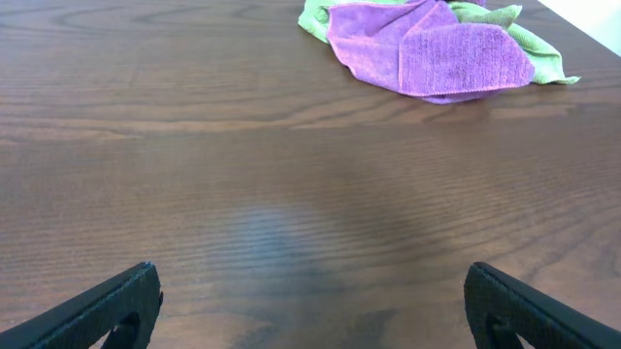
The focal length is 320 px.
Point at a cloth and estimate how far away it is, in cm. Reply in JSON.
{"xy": [442, 61], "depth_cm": 33.3}
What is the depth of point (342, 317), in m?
0.20
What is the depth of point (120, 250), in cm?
22.4
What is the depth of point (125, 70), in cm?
36.3
